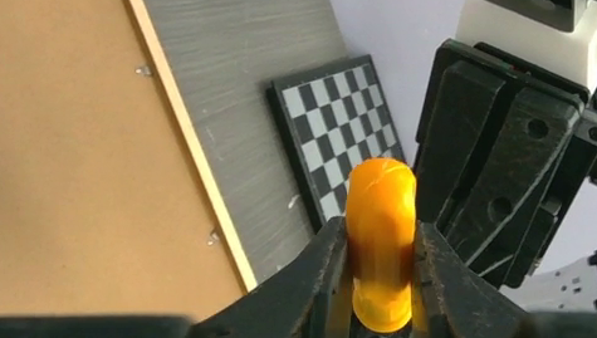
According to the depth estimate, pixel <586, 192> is 80.7 cm from the camera.
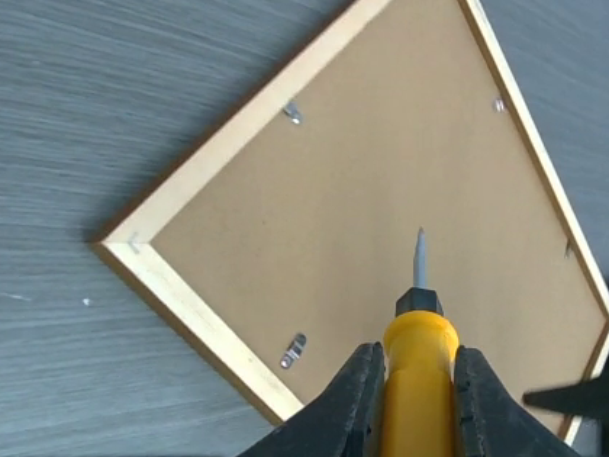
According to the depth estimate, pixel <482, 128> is 49.3 cm from the camera.
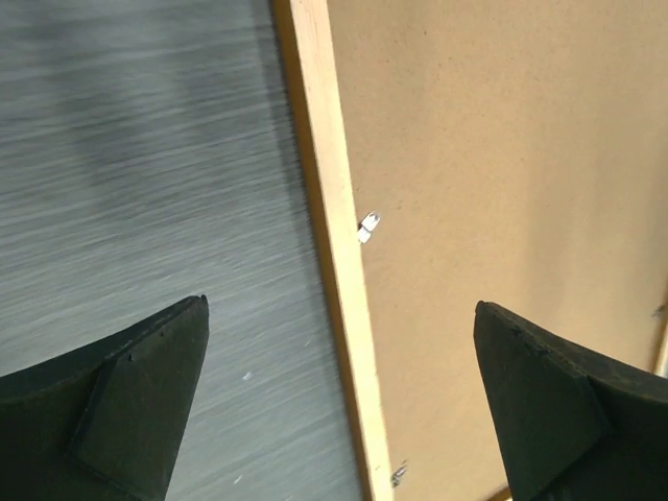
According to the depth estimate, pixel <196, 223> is 19.9 cm from the camera.
